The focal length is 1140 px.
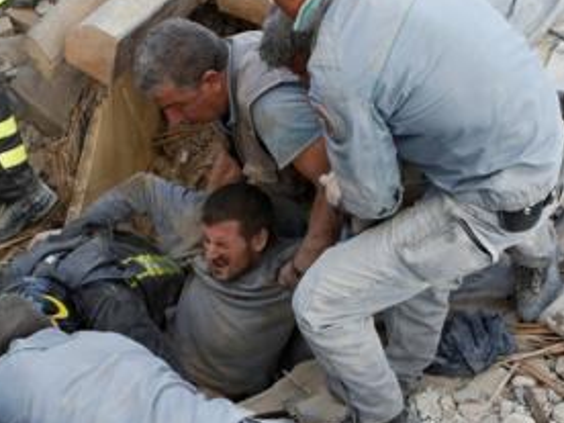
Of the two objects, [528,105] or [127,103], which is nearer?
[528,105]

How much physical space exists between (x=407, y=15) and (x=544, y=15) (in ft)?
4.40

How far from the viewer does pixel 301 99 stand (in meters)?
3.75

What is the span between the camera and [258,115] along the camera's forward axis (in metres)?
3.85

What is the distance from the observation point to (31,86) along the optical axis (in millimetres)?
5413

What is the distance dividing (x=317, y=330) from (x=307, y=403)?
688 mm

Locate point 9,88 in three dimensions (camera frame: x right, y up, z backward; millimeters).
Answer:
(-1312, 590, -5454)

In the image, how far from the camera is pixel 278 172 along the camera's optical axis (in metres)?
4.37

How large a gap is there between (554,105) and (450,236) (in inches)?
20.0

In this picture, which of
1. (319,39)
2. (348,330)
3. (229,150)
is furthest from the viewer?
(229,150)

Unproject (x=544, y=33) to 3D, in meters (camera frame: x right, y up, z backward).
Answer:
(0.98, 0.67, -4.37)

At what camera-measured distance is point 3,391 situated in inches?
130

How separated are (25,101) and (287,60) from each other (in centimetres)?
217

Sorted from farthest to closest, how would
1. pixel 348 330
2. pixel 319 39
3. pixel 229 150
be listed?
pixel 229 150, pixel 348 330, pixel 319 39

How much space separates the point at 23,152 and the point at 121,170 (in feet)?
1.90

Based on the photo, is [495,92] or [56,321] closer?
[495,92]

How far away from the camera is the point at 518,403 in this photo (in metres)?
4.21

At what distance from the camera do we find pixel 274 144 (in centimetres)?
382

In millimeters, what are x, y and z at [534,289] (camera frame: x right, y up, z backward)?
(986, -304, -4542)

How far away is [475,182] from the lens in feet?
11.5

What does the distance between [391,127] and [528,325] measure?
5.13 feet

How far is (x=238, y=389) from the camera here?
15.6 feet
